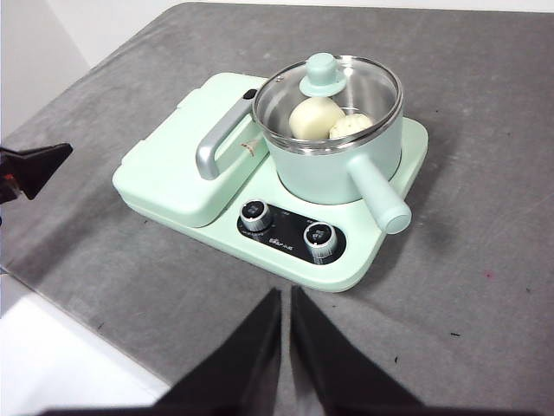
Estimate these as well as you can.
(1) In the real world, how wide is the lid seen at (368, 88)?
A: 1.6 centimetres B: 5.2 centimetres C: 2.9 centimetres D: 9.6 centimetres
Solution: D: 9.6 centimetres
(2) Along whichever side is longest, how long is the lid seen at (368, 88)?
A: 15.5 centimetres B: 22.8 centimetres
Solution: A: 15.5 centimetres
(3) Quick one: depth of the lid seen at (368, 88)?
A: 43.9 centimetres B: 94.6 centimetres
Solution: A: 43.9 centimetres
